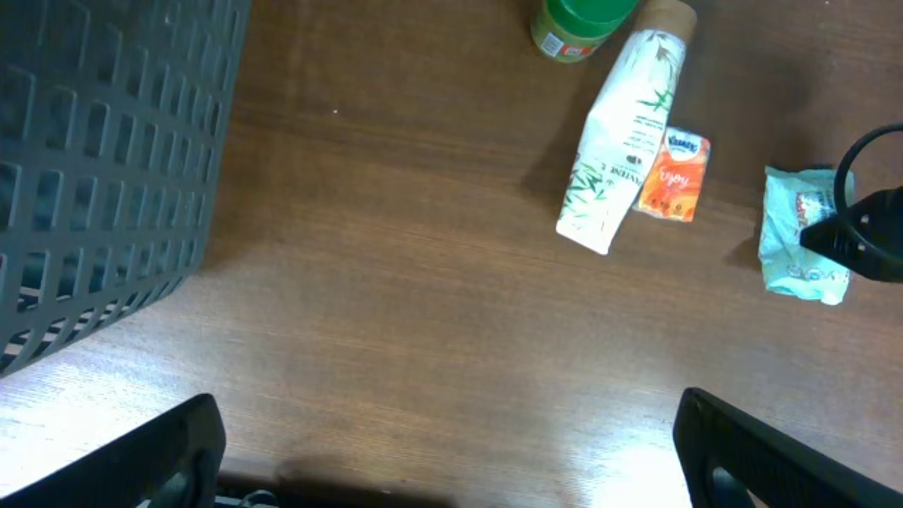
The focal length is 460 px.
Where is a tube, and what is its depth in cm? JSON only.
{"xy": [631, 107], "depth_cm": 38.5}
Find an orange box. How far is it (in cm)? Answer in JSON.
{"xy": [669, 195], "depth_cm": 40.0}
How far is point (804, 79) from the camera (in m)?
0.426
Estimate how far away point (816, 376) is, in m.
0.441
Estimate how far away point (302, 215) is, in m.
0.413
